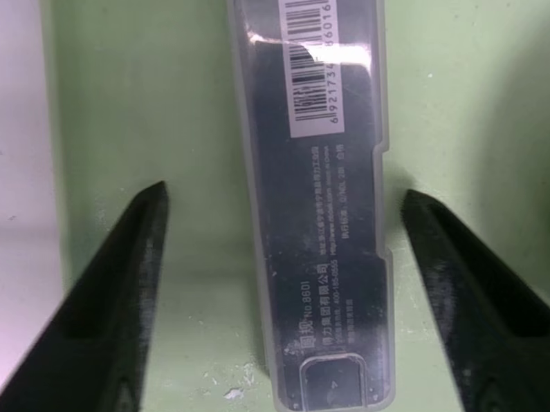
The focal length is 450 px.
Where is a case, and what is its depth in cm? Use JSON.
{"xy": [319, 194], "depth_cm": 11.3}
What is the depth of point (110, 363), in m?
0.071
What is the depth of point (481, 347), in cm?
8.2
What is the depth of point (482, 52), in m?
0.117
